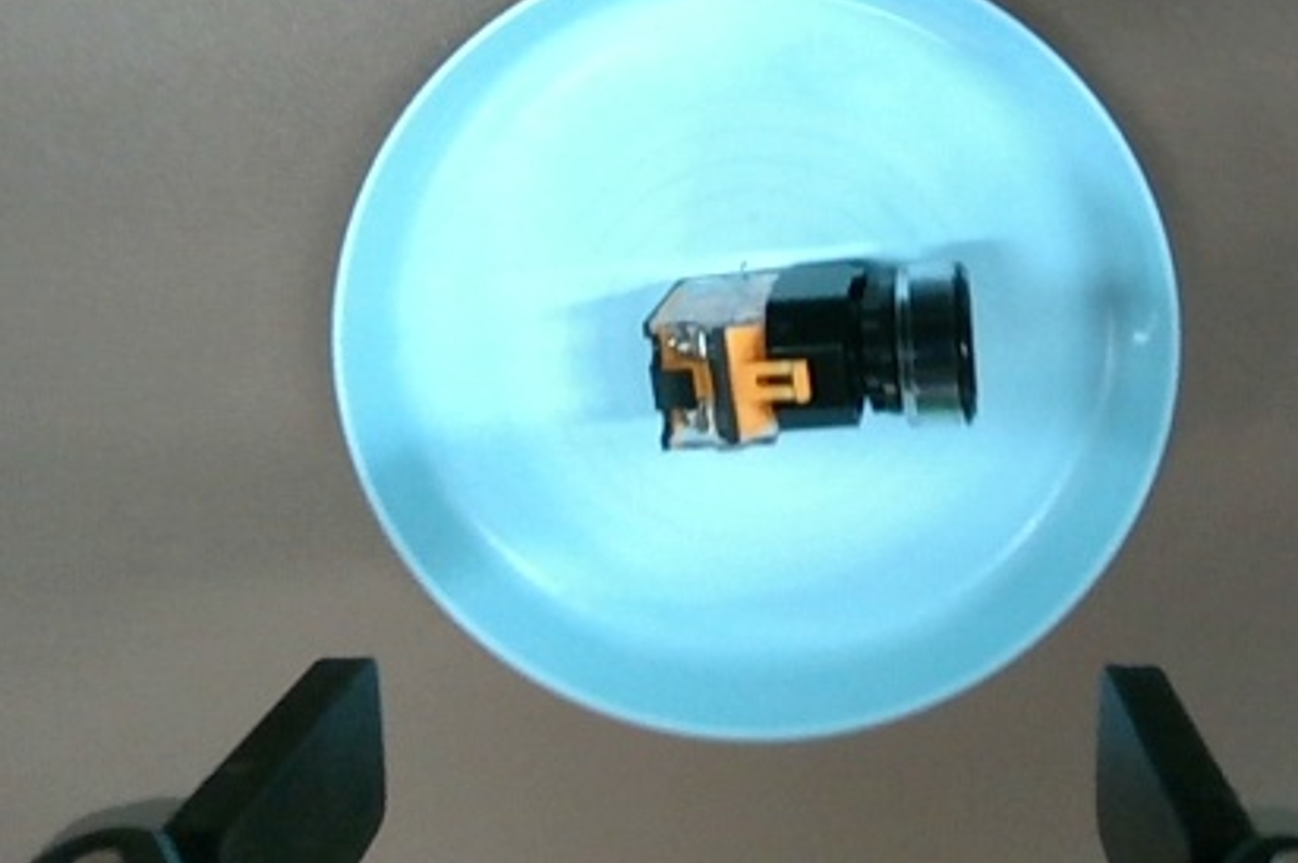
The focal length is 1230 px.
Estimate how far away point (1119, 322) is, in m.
0.278
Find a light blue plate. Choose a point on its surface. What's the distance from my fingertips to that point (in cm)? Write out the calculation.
Where the fingertips would meet: pixel (739, 733), depth ≈ 16.4 cm
Light blue plate: pixel (704, 102), depth ≈ 26.8 cm
Ahead = object depth − fingertip depth = 26.8 − 16.4 = 10.4 cm
Right of the fingertips ≈ -1.4 cm
Down from the fingertips ≈ -9.9 cm
Distance = √(ahead² + right² + down²) = √(10.4² + (-1.4)² + (-9.9)²) = 14.4 cm
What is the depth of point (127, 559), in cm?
29.8
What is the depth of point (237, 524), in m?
0.297
